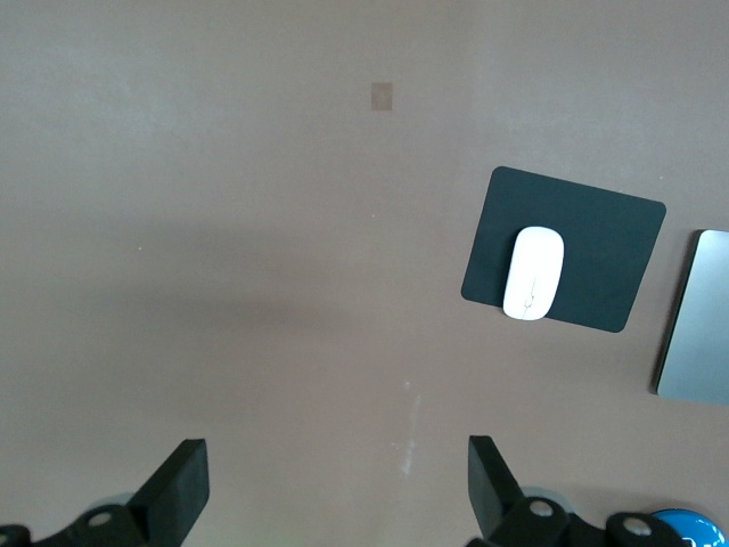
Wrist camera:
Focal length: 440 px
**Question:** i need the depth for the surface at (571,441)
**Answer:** Approximately 57.4 centimetres

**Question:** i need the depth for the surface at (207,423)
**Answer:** Approximately 59.2 centimetres

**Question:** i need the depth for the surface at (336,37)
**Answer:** Approximately 48.2 centimetres

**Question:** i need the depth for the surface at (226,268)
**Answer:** Approximately 54.5 centimetres

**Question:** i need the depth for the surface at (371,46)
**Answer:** Approximately 48.3 centimetres

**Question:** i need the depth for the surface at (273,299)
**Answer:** Approximately 55.1 centimetres

